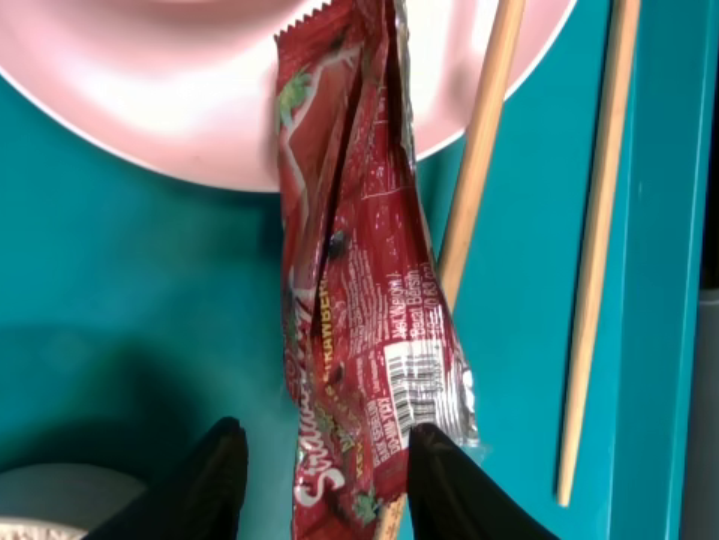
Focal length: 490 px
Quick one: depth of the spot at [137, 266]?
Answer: 14.6 cm
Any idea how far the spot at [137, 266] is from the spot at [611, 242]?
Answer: 15.9 cm
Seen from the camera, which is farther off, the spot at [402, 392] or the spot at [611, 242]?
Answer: The spot at [611, 242]
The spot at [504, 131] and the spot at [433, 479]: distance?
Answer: 12.2 cm
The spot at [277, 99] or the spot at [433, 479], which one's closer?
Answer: The spot at [433, 479]
